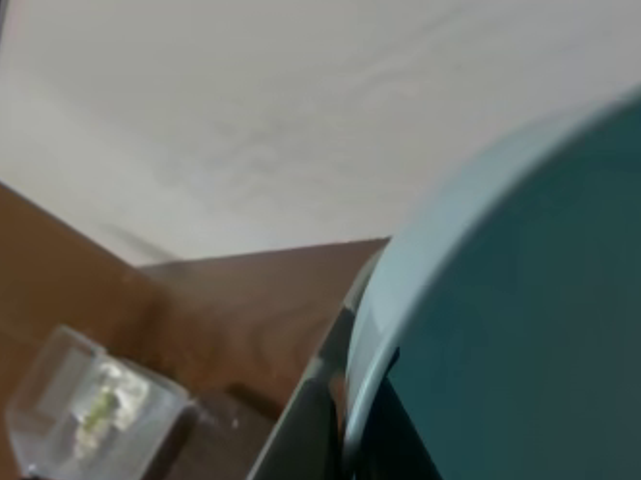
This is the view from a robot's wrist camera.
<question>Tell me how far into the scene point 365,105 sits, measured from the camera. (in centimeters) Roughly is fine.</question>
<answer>Roughly 39 cm</answer>
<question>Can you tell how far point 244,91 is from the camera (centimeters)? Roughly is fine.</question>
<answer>Roughly 45 cm</answer>
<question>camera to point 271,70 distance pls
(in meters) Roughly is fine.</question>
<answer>Roughly 0.41 m</answer>
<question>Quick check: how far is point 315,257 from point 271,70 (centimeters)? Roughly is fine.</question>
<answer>Roughly 27 cm</answer>
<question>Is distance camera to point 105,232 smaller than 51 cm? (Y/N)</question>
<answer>N</answer>
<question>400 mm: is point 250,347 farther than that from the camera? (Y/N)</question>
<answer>Y</answer>
